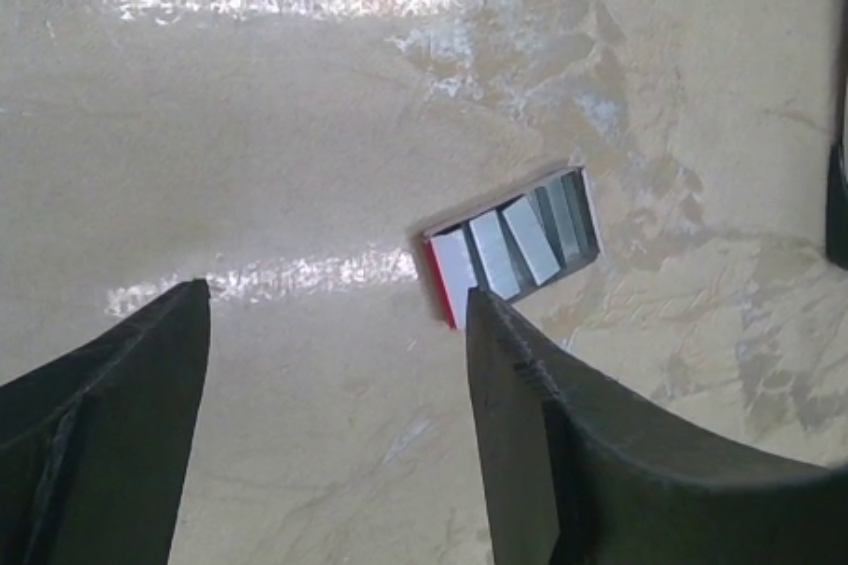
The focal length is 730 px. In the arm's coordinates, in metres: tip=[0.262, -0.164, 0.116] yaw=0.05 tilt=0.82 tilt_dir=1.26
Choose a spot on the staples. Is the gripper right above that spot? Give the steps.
Staples: at (509, 247)
Going straight down, the gripper lands at: (237, 228)
Gap right in the image ≈ 0.103 m
Gap up in the image ≈ -0.012 m
Image right, in the arm's axes = (cos(yaw), sin(yaw)) = (cos(0.05), sin(0.05)) = (0.999, 0.050)
Image up, in the arm's axes = (-sin(yaw), cos(yaw)) = (-0.050, 0.999)
Move = gap right * image right + gap up * image up = 0.103 * (0.999, 0.050) + (-0.012) * (-0.050, 0.999) = (0.103, -0.007) m
Target = tip + move = (0.262, -0.164) + (0.103, -0.007) = (0.365, -0.171) m
Distance to move = sqrt(0.103^2 + (-0.007)^2) = 0.103 m
Lined up (within 0.02 m)? 0.103 >= 0.02, so no
